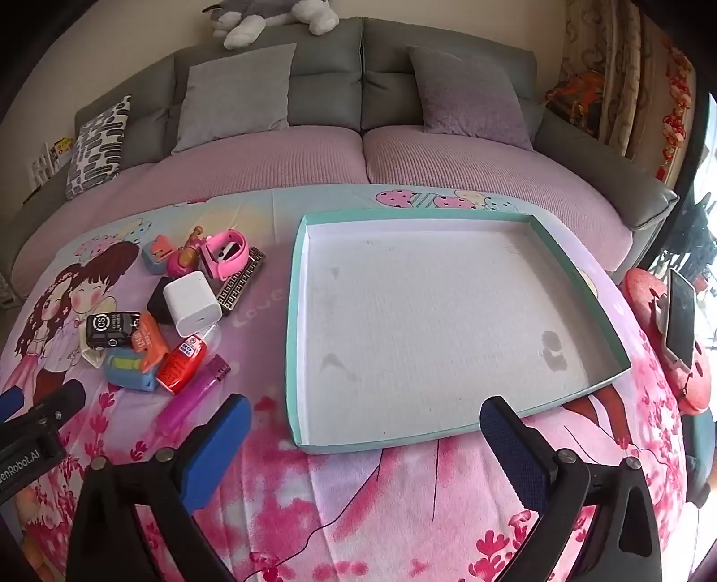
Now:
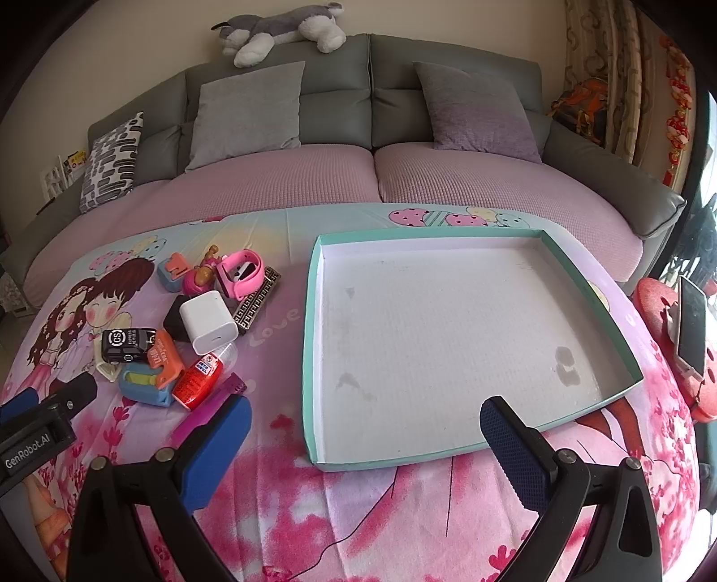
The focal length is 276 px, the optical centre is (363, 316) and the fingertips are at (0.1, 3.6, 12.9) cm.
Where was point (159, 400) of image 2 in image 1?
[144, 385]
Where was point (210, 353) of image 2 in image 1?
[194, 335]
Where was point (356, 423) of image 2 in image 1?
[341, 404]
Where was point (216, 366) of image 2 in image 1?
[199, 348]
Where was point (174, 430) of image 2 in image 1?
[159, 414]
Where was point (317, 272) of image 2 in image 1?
[302, 252]
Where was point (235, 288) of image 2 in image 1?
[219, 269]
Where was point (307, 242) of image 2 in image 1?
[292, 222]
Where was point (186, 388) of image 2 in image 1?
[170, 371]
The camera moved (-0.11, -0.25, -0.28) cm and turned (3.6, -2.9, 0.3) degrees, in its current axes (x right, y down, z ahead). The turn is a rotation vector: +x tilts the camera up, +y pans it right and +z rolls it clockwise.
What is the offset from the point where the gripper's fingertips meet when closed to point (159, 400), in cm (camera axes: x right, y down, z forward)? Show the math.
Match in image 1: (144, 385)
Lens distortion: too large to triangulate
Depth by eye ~ 17.9 cm
Right of the camera ~ -17.3 cm
Down from the camera ~ 7.1 cm
Offset = (right, down, depth) - fingertips = (-17.3, 7.1, 17.9) - (0.1, 3.6, 12.9) = (-17.4, 3.5, 5.0) cm
Would closing now pinch that exact spot? no
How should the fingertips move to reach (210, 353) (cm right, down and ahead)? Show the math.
Match in image 1: (194, 335)
Lens distortion: too large to triangulate
Depth by eye ~ 21.1 cm
Right of the camera ~ -13.2 cm
Down from the camera ~ 3.2 cm
Offset = (right, down, depth) - fingertips = (-13.2, 3.2, 21.1) - (0.1, 3.6, 12.9) = (-13.3, -0.4, 8.2) cm
Would closing now pinch that exact spot? no
